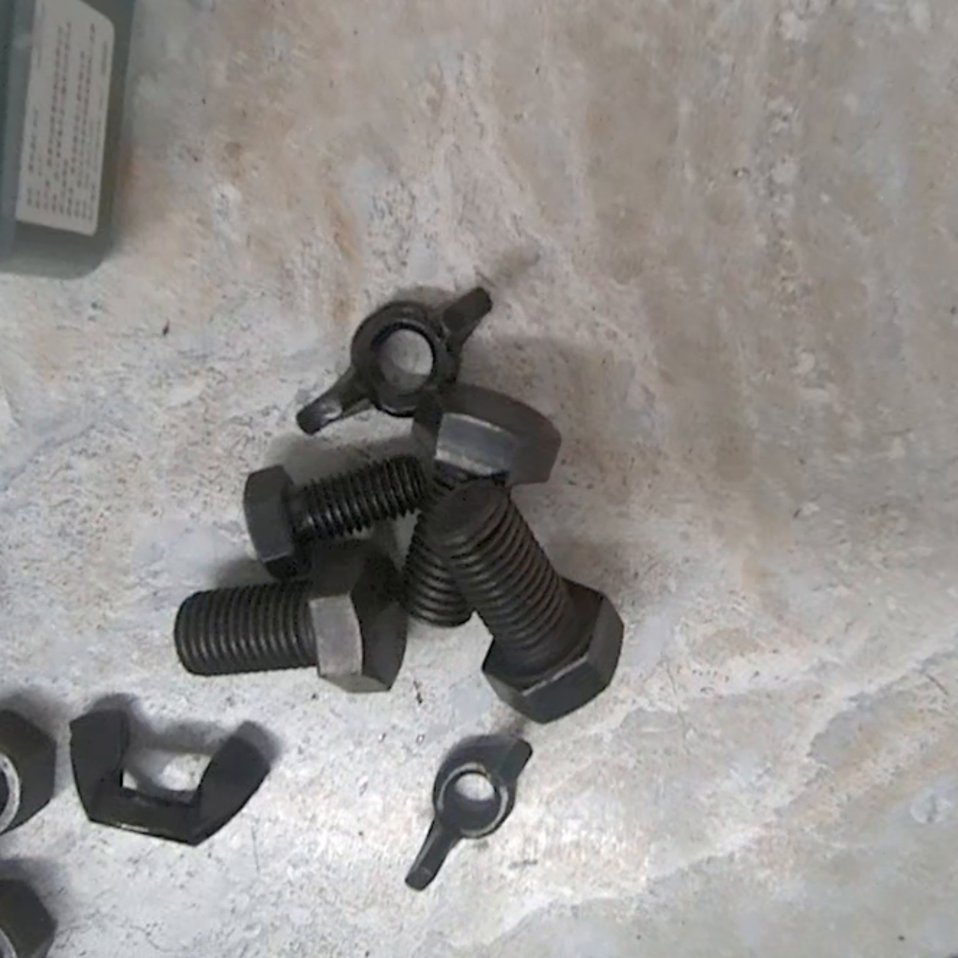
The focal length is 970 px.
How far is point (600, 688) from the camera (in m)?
0.182
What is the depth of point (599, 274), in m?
0.193
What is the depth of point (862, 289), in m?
0.192
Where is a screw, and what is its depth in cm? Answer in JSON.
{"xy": [299, 515], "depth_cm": 18.5}
